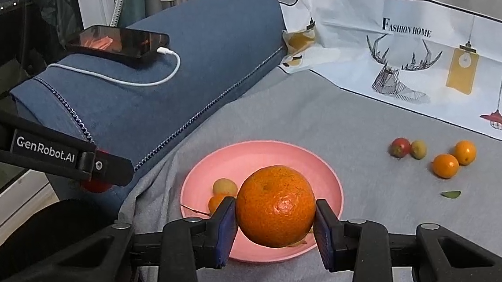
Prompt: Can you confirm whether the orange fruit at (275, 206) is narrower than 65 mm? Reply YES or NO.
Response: YES.

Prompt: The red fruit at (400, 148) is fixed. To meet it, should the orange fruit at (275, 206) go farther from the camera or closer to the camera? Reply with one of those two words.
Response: Farther.

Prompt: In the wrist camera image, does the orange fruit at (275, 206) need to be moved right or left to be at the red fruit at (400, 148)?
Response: Right.

